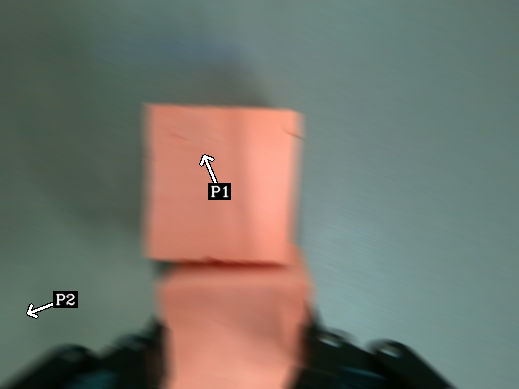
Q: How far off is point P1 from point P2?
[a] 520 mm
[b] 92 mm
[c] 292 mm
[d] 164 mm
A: d
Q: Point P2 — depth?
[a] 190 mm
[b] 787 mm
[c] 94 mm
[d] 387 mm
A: a
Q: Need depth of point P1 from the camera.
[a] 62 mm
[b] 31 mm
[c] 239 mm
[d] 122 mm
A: d
